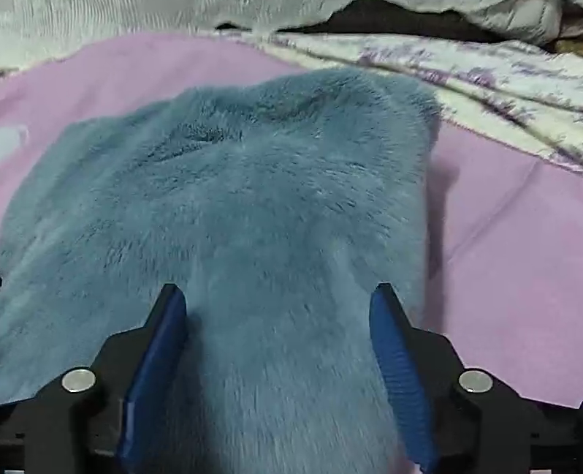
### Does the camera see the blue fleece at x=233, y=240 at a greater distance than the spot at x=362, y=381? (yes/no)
Yes.

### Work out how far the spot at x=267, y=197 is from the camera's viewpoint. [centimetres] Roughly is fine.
16 cm.

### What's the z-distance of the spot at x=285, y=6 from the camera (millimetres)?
578 mm.

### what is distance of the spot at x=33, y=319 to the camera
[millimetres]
138 mm.

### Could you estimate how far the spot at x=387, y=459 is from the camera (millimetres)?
107 mm.

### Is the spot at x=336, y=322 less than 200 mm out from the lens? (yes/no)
Yes.

